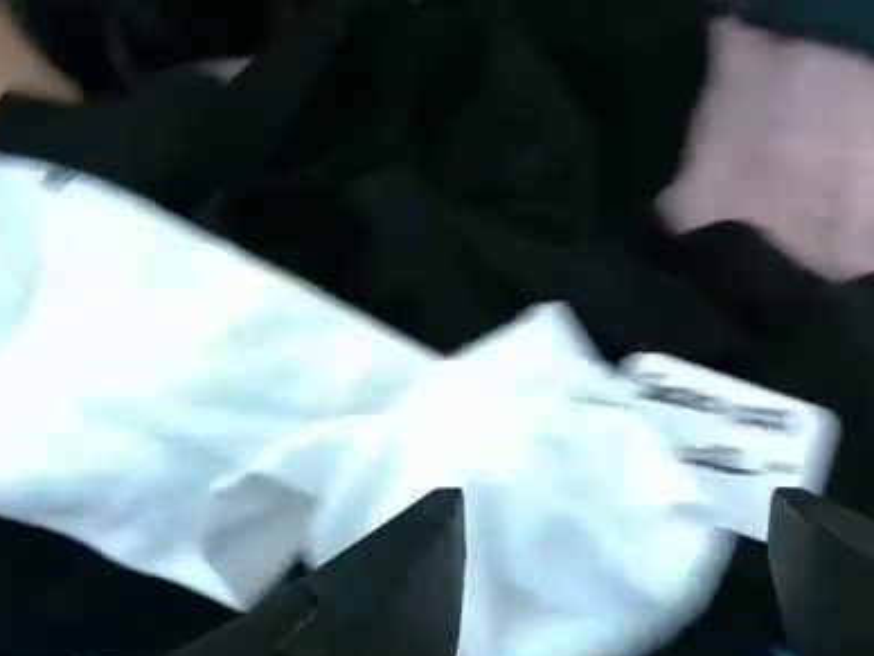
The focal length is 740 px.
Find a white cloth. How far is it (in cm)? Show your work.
Position in the image: (109, 384)
Edges: (221, 600), (326, 295)
Size in pixels = sqrt((326 - 221)^2 + (600 - 295)^2) = 323 px
Actual size ≈ 7.2 cm
Distance = focal length * actual size / size in pixels = 740 * 7.2 / 323 = 16.5 cm
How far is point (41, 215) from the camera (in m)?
0.18
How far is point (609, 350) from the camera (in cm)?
18.4
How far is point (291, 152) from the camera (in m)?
0.21
